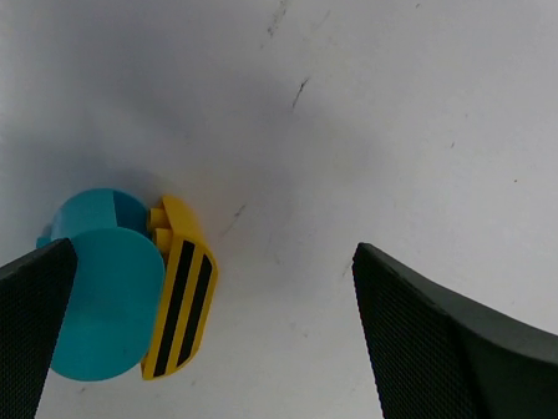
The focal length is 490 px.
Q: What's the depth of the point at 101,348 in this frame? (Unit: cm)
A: 16.7 cm
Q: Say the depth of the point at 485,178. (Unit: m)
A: 0.240 m
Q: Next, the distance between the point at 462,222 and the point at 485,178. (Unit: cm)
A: 2.4 cm
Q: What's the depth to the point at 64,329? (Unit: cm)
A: 15.9 cm
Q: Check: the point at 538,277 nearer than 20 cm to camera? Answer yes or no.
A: No
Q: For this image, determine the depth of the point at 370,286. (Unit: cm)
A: 13.6 cm
